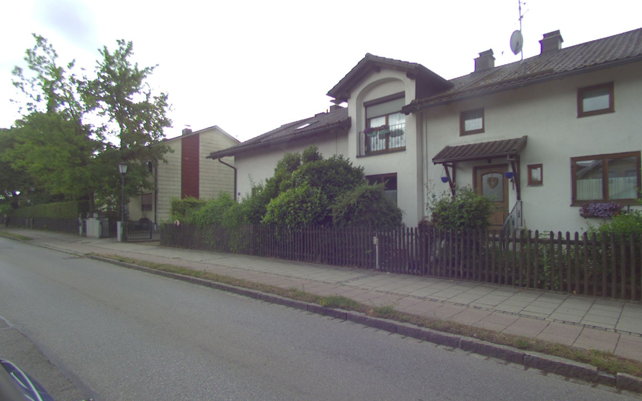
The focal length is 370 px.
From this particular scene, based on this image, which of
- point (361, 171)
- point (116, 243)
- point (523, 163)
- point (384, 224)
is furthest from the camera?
point (116, 243)

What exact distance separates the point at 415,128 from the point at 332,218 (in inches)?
172

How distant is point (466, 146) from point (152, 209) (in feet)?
80.8

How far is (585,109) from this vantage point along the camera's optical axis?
31.8 ft

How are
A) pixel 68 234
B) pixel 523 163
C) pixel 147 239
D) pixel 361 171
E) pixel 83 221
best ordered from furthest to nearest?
pixel 68 234, pixel 83 221, pixel 147 239, pixel 361 171, pixel 523 163

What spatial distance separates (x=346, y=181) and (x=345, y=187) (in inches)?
9.5

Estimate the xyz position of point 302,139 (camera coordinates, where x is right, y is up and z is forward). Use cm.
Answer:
(-81, 264, 1652)

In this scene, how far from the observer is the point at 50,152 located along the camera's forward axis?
72.9 ft

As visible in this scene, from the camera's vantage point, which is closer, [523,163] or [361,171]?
[523,163]

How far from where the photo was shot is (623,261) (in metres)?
5.77

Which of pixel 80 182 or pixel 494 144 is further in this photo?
pixel 80 182

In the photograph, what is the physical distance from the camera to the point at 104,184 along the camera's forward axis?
2408 cm

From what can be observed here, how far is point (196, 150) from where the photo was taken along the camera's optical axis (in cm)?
3038

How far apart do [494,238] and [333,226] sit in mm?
4096

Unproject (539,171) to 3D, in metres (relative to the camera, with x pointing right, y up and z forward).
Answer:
(6.98, 0.90, 11.70)

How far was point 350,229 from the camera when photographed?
370 inches

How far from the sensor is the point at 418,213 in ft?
40.9

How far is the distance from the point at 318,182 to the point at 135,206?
24.5m

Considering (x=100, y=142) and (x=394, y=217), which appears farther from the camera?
(x=100, y=142)

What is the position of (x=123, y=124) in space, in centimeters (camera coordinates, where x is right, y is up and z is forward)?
(-1455, 544, 2763)

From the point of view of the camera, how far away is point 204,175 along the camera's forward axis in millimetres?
30782

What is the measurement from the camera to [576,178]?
971 centimetres

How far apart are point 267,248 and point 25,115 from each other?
937 inches
